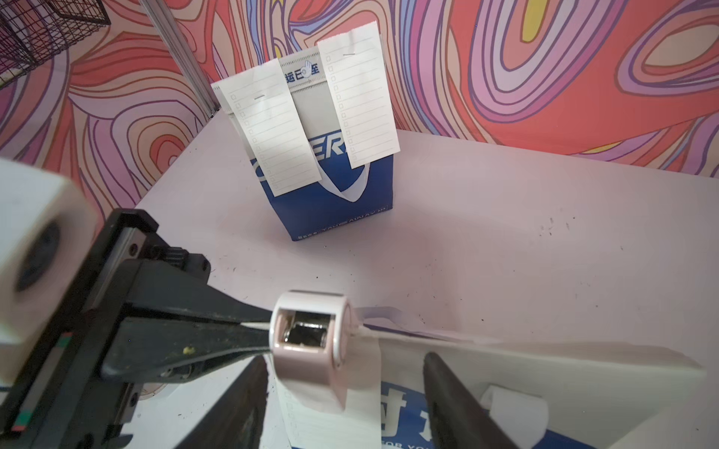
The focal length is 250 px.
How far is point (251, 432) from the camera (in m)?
0.081
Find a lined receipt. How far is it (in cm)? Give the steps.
Pixel: (353, 60)
Endpoints: (333, 102), (388, 88)
Size in the image = √((388 − 333)² + (102 − 88)²) = 57 px
Real size ≈ 7.2 cm
Distance from the camera = focal length × real size / size in the image = 250 × 7.2 / 57 = 31.6 cm
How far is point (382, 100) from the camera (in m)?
0.324
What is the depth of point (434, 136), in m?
0.576
